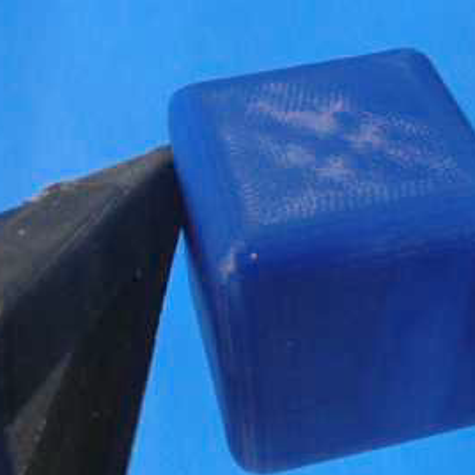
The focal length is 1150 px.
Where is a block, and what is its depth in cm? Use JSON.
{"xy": [342, 254], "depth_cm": 13.5}
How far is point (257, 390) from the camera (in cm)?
14.2
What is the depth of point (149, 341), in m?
0.14
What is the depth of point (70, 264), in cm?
11.3
